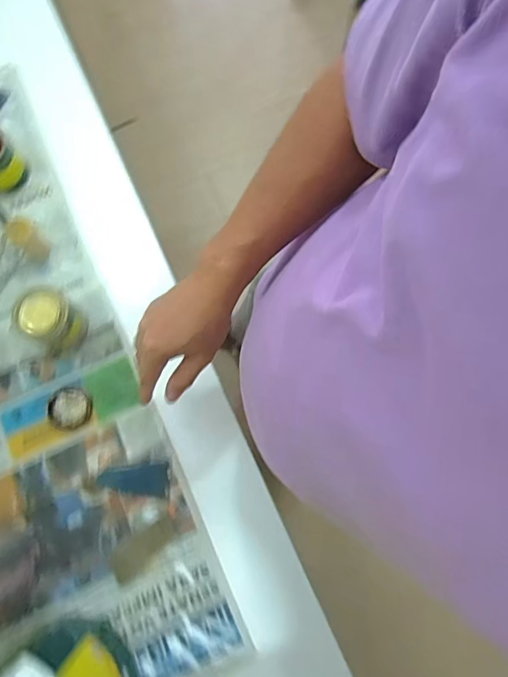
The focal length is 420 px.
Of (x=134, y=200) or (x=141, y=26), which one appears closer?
(x=134, y=200)

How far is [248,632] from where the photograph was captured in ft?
1.747

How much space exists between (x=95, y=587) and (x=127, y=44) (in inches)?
70.07

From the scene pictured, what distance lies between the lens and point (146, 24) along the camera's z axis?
62.61 inches

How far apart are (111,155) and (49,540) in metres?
0.570

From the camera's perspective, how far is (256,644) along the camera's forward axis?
531mm

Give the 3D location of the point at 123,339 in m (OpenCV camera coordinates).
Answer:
(-0.188, 0.001, 0.602)

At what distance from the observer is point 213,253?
15.88 inches

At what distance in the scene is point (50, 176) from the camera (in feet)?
2.117

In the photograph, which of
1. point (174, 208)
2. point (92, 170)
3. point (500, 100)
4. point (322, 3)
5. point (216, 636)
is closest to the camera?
point (500, 100)

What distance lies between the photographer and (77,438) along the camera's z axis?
0.575 metres

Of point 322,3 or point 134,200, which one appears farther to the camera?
point 322,3

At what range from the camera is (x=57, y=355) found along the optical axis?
1.943ft

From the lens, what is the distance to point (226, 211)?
1478 mm

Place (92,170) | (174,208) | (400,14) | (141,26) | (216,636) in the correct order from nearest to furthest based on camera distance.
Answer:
(400,14) → (216,636) → (92,170) → (174,208) → (141,26)

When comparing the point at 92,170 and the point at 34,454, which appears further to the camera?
the point at 92,170

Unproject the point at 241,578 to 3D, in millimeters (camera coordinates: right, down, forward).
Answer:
(-17, 298, 547)

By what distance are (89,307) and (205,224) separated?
921 mm

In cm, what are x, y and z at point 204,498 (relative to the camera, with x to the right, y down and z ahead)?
(-6.6, 20.7, 56.4)

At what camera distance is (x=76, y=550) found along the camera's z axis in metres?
0.545

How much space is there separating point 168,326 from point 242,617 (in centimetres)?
37.6

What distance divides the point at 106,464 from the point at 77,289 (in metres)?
0.252

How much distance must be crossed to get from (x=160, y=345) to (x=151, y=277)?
0.784 feet
